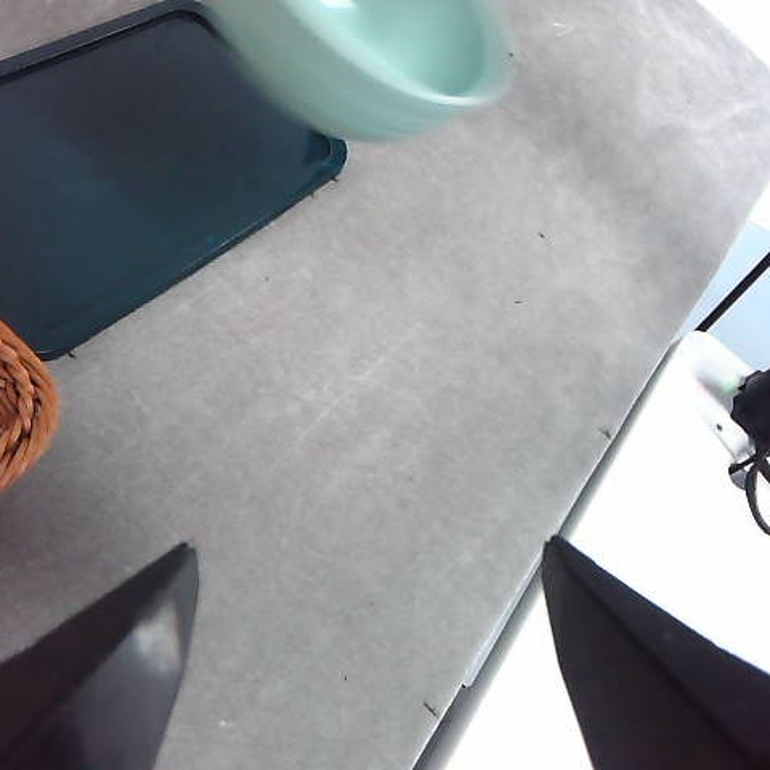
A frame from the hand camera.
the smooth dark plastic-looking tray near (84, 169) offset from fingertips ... left by 6 inches, up by 2 inches, forward by 13 inches
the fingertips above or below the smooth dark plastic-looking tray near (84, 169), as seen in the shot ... below
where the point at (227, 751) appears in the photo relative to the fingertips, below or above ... below
